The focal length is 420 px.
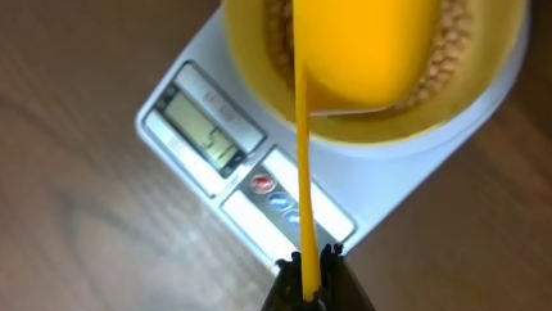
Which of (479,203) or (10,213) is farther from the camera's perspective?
(10,213)

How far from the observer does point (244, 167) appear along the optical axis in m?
0.25

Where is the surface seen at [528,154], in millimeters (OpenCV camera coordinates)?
(143, 0, 226)

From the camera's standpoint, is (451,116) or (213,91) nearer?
(451,116)

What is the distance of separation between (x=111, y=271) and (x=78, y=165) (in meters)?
0.08

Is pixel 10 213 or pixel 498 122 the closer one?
pixel 498 122

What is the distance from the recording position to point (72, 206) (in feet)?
1.01

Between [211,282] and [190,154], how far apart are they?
3.49 inches

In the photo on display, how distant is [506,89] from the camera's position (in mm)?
204

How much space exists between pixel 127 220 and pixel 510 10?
26.0 centimetres

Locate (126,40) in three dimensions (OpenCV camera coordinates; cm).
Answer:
(-10.0, -7.7, 28.4)

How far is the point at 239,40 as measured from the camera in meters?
0.18

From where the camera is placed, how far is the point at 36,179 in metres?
0.31

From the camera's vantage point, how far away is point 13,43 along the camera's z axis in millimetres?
307

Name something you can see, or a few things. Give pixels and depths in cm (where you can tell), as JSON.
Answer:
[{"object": "yellow scoop", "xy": [365, 4]}, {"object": "pale yellow-green bowl", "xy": [500, 57], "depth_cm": 15.2}]

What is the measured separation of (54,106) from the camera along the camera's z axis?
30.3 cm

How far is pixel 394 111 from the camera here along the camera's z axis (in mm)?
191

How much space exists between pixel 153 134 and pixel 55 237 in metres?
0.12
